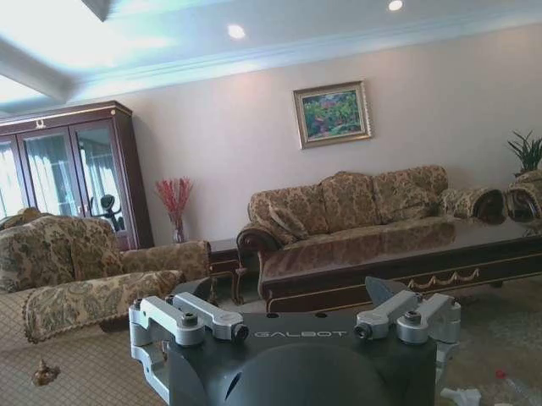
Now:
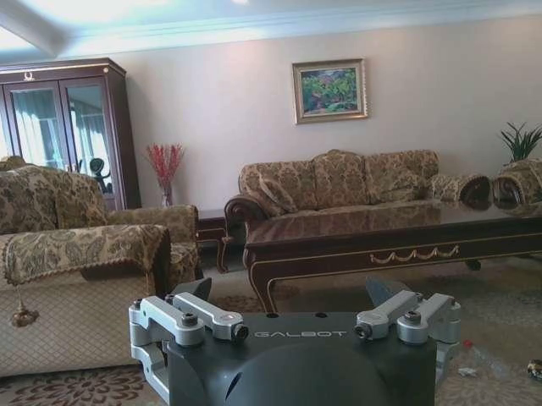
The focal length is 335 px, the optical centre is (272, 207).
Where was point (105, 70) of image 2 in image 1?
[112, 112]
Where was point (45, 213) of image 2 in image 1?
[61, 264]
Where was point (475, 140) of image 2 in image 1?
[482, 152]
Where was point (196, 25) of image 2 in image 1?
[197, 62]
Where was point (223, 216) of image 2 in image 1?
[235, 247]
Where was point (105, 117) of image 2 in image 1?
[114, 157]
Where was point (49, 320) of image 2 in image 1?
[70, 374]
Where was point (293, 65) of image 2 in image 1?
[294, 92]
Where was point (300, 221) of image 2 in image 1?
[312, 247]
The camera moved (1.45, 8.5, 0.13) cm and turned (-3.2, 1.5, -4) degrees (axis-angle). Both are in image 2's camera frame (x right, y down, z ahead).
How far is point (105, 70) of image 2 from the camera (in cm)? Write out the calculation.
Match in image 1: (112, 112)
Lens distortion: small
Corrected for the turn = (112, 112) rotated by (3.2, -1.5, 4) degrees = (106, 78)
Parallax in y = 78 - 70 = 8 px, too small to triangulate
Depth ~ 311.4 cm
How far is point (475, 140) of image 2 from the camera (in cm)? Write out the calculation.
Match in image 1: (482, 152)
Lens distortion: small
Corrected for the turn = (482, 152) rotated by (3.2, -1.5, 4) degrees = (476, 148)
Parallax in y = 148 - 140 = 8 px, too small to triangulate
Depth ~ 369.5 cm
